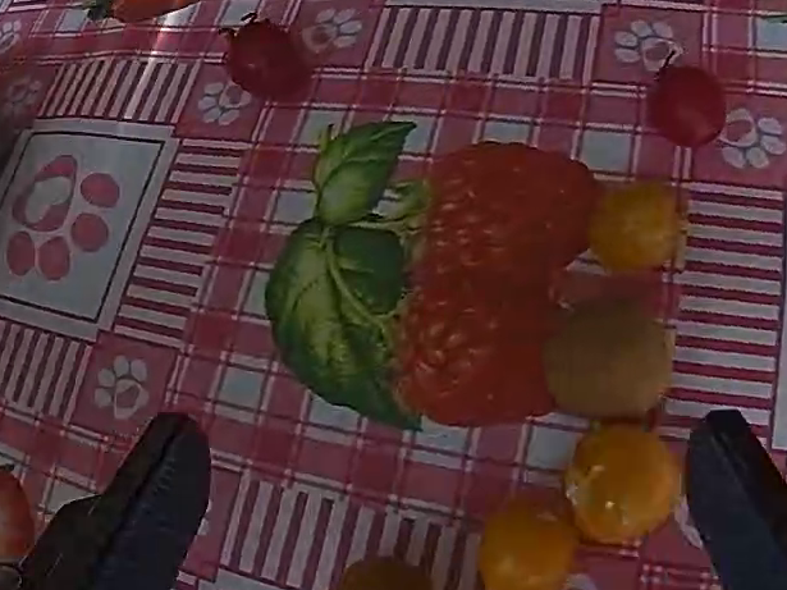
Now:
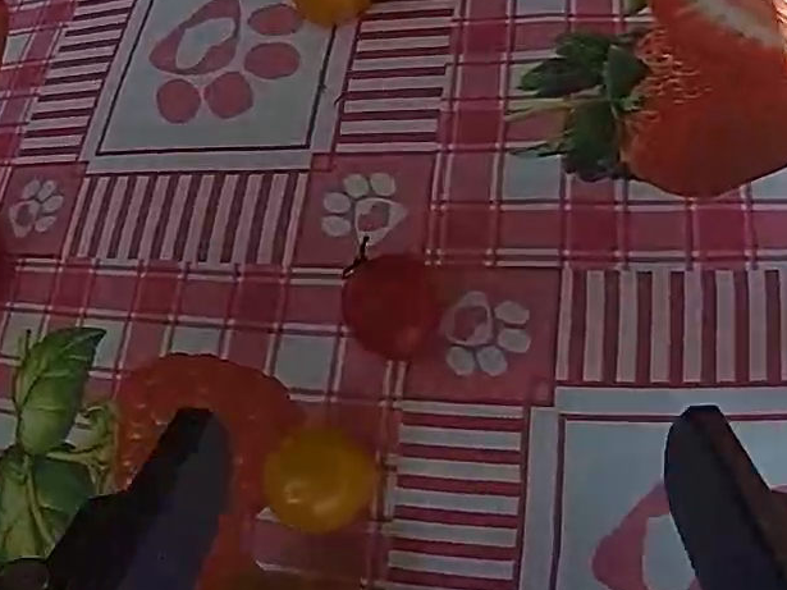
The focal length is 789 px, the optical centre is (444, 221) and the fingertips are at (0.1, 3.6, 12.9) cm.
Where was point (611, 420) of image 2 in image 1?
out of view
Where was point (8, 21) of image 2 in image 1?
out of view
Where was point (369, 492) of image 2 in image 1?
[672, 243]
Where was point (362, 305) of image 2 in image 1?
[668, 104]
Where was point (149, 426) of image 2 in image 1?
[463, 198]
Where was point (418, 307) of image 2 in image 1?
[713, 104]
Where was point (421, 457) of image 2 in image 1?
[704, 224]
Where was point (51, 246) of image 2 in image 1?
[352, 59]
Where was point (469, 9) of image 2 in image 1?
out of view
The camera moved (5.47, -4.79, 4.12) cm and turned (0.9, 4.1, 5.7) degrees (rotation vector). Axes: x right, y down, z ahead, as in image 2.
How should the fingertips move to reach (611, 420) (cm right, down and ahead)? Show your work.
Same point in image 1: out of view, so can't triangulate
Depth by eye ≈ 14.4 cm
Right of the camera ≈ 3.2 cm
Down from the camera ≈ 3.8 cm
From the fingertips = (right, down, depth) − fingertips = (3.2, 3.8, 14.4) − (0.1, 3.6, 12.9) = (3.1, 0.2, 1.5) cm
Is that point where the fingertips would close? maybe
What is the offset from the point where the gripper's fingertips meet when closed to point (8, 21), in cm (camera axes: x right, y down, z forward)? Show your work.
Same point in image 1: out of view, so can't triangulate
Depth by eye ≈ 23.6 cm
Right of the camera ≈ -15.0 cm
Down from the camera ≈ -6.9 cm
From the fingertips = (right, down, depth) − fingertips = (-15.0, -6.9, 23.6) − (0.1, 3.6, 12.9) = (-15.1, -10.5, 10.7) cm
Is that point where the fingertips would close? no
